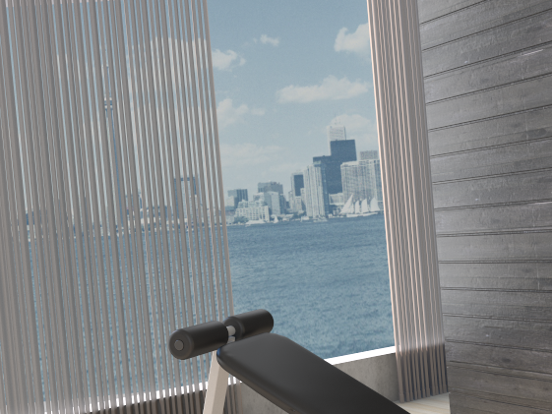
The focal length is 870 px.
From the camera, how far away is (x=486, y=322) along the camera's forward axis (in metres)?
3.86

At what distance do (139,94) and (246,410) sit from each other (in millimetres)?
1559

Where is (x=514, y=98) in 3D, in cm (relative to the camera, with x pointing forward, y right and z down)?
(364, 101, -46)

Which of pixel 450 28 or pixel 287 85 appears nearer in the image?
pixel 450 28

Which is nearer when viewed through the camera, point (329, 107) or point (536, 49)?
point (536, 49)

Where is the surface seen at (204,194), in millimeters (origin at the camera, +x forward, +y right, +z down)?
(4057, -326, -57)

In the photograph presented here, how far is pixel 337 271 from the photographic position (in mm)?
33294

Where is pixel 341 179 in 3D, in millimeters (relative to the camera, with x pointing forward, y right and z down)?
(33357, 2531, -1051)

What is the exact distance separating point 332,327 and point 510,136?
98.4ft

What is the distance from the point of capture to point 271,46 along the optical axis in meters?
33.5

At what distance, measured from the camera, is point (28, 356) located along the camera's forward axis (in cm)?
365

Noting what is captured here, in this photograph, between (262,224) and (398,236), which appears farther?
(262,224)

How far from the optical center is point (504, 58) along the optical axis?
368cm

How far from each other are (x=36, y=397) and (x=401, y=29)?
263 cm

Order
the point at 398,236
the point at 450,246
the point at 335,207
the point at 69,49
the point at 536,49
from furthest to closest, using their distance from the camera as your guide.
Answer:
the point at 335,207, the point at 398,236, the point at 450,246, the point at 69,49, the point at 536,49

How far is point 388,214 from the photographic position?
4.57m

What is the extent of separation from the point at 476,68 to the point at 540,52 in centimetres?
38

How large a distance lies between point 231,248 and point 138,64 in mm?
29488

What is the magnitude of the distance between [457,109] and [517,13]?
21.2 inches

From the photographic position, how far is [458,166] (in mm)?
3970

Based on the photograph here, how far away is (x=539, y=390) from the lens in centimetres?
360

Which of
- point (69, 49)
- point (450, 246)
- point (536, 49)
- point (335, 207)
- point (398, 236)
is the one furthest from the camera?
point (335, 207)

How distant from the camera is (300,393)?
7.38 ft
